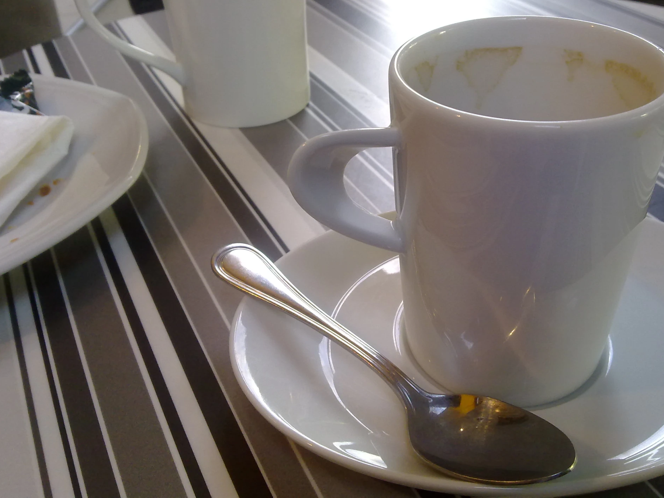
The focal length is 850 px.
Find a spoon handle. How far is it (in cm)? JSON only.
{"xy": [300, 308], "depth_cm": 25.5}
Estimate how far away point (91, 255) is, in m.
0.317
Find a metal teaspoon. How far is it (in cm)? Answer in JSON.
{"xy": [430, 415], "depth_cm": 23.1}
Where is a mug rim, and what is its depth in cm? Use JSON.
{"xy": [517, 122], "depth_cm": 19.9}
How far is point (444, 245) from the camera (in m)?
0.223
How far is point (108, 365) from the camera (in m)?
0.267
